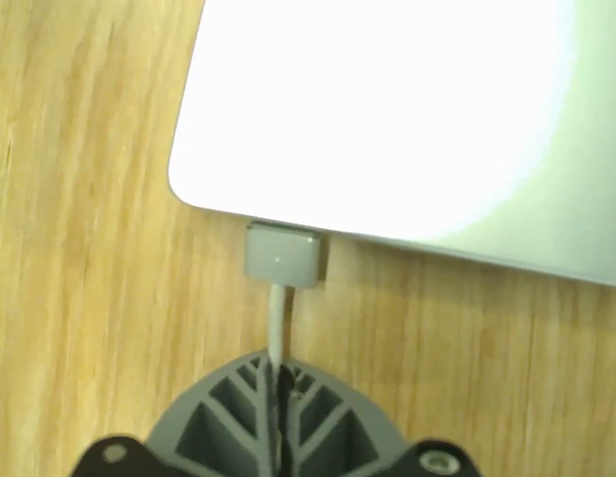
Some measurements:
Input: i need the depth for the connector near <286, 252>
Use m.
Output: About 0.101 metres
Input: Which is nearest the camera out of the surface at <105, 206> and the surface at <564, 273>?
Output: The surface at <564, 273>
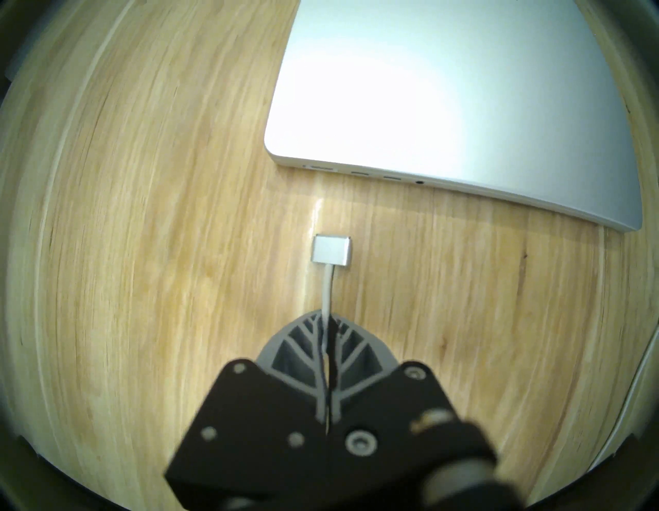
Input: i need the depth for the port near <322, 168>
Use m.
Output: About 0.117 metres
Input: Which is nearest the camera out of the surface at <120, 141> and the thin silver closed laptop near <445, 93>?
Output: The thin silver closed laptop near <445, 93>
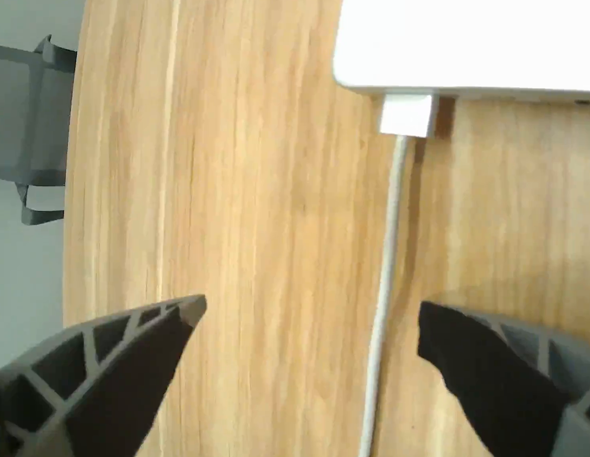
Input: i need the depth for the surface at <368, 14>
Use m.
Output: About 0.109 metres
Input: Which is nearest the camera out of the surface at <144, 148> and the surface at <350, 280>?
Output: The surface at <350, 280>
